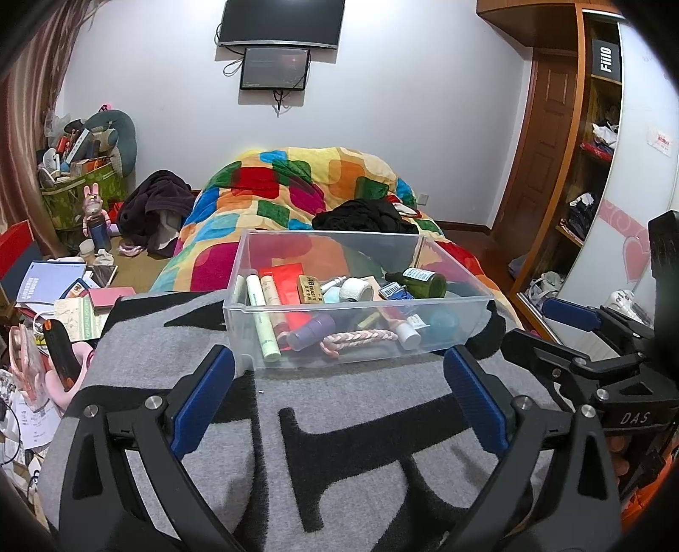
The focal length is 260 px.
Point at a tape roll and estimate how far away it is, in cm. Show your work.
Pixel: (354, 290)
Edges: (340, 289), (372, 289)
Size in the image = 372 - 340 = 32 px
Actual size: about 3.7 cm
Distance from the camera = focal length * actual size / size in the image = 260 * 3.7 / 32 = 30.1 cm
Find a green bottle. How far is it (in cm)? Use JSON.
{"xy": [425, 284], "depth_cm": 30.1}
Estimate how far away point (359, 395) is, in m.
0.208
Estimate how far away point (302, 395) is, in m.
0.201
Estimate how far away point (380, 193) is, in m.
0.950
